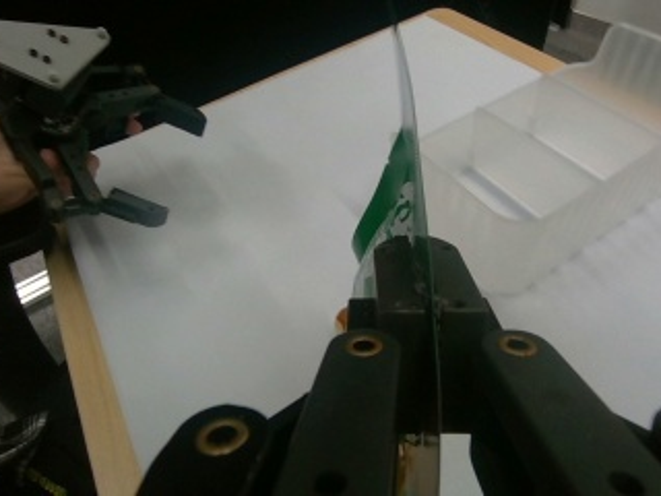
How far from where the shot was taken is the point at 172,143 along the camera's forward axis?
0.496 meters

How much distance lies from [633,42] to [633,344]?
0.818 ft

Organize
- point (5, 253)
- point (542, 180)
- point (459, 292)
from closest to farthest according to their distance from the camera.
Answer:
point (459, 292) → point (542, 180) → point (5, 253)

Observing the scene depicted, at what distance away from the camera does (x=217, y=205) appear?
42.5 cm

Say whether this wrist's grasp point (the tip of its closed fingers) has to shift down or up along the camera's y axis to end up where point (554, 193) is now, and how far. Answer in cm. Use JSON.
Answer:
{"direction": "up", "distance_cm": 5.3}

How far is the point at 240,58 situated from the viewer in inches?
43.94

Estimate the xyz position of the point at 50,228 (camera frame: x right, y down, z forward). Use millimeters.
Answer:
(-244, -17, 418)

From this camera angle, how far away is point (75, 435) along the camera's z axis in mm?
440

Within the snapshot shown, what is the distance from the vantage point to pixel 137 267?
393 mm

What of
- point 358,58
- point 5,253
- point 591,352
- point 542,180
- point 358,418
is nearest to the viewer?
point 358,418

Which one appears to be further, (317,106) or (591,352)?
(317,106)

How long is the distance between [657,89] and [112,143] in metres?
0.534

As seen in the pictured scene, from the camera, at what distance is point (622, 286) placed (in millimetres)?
301

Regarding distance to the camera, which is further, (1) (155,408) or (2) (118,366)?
(2) (118,366)

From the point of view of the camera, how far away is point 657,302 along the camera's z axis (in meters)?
0.288

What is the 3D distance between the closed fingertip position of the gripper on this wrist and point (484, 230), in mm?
173

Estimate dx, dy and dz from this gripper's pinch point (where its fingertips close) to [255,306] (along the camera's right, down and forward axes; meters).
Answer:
(-0.076, 0.038, 0.236)

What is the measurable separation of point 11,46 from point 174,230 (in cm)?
17.4

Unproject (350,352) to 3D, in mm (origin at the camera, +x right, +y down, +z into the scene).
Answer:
(3, 16, 71)

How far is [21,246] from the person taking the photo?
0.404 m

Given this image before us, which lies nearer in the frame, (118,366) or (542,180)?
(118,366)

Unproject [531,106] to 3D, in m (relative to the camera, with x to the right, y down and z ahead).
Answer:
(0.183, -0.128, 0.390)

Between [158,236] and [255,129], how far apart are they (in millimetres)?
159

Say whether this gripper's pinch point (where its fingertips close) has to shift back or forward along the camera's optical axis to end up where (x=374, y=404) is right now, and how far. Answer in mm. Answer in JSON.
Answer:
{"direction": "back", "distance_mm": 52}

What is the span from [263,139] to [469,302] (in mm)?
426

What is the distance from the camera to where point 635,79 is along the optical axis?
358 millimetres

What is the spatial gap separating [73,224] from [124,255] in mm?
74
